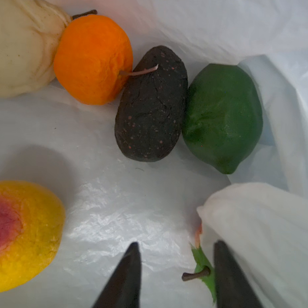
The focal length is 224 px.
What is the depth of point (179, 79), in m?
0.174
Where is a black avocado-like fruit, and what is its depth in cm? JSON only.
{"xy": [151, 105], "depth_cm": 15.8}
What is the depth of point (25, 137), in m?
0.185
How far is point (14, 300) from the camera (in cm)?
16.8
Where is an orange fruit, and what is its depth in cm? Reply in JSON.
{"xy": [92, 59], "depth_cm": 15.2}
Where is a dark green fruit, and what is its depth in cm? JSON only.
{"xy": [223, 116], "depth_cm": 16.1}
